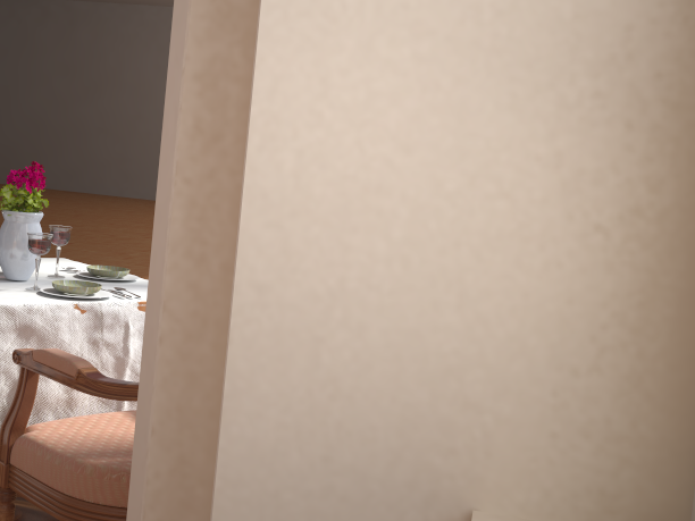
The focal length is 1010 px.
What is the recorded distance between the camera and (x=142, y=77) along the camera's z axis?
67.2 feet

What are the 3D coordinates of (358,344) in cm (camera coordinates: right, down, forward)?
(1, 6, 77)

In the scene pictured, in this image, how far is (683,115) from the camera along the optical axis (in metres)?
0.71

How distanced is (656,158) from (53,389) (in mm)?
1811

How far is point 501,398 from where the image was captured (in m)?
0.75

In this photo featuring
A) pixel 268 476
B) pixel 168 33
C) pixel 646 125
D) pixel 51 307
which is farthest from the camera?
pixel 168 33

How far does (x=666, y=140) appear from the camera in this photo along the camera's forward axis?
0.72 metres

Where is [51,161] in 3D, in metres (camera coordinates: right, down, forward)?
(-6.26, -2.09, 20.95)

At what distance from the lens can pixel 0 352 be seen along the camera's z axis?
2152 millimetres

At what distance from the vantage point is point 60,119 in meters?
20.9

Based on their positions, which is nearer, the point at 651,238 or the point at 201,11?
the point at 651,238

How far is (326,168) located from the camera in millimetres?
760

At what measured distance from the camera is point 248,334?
78cm

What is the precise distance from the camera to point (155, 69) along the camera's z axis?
20422 mm

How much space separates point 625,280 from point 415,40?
0.23 m

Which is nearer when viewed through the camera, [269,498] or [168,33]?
[269,498]

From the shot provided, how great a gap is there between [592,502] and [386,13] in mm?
386

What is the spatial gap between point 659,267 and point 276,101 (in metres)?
0.30

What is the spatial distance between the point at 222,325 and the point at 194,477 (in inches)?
6.0

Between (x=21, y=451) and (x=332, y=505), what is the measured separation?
1.46 metres

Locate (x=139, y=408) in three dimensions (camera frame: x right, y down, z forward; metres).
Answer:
(-0.21, 0.15, 1.02)

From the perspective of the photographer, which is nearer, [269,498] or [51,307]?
[269,498]

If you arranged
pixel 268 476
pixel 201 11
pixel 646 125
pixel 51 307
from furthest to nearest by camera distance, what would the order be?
pixel 51 307 > pixel 201 11 > pixel 268 476 > pixel 646 125
